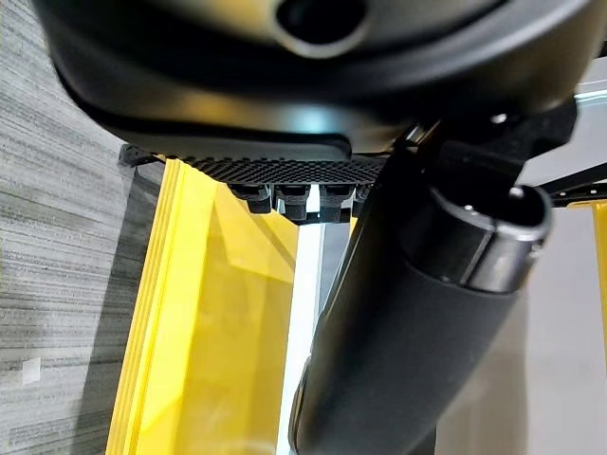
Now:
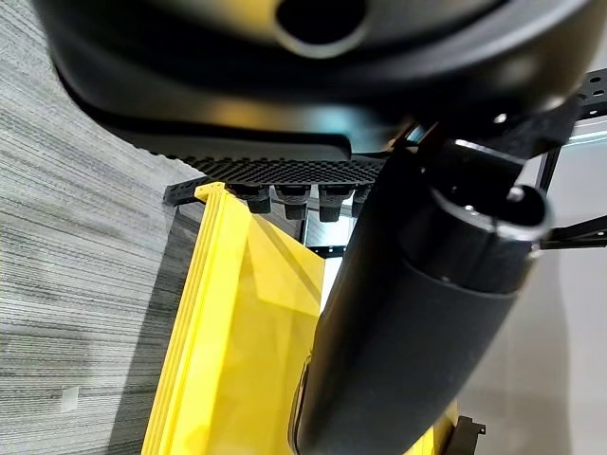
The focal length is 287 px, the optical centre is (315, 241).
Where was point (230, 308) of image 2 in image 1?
[199, 274]
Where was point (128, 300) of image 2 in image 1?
[87, 269]
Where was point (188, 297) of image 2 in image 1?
[151, 266]
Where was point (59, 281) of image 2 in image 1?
[6, 247]
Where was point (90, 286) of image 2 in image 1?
[43, 253]
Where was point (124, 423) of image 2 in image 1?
[94, 393]
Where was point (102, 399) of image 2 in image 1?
[68, 370]
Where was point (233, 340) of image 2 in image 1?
[204, 307]
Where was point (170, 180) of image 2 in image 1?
hidden
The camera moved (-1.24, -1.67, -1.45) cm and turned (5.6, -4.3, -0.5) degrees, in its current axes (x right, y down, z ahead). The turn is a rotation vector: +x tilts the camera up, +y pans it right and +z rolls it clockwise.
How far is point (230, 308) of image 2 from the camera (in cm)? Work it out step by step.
In image 1: (199, 274)
Lens distortion: small
Corrected for the turn = (199, 274) rotated by (-5.6, 4.3, 0.5) degrees = (221, 301)
Disparity in x = 221 - 230 = -9 px, too small to triangulate
Estimated depth ≈ 56.8 cm
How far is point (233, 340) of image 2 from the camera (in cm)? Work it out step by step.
In image 1: (204, 307)
Lens distortion: small
Corrected for the turn = (204, 307) rotated by (-5.6, 4.3, 0.5) degrees = (225, 334)
Disparity in x = 225 - 233 = -8 px, too small to triangulate
Estimated depth ≈ 56.8 cm
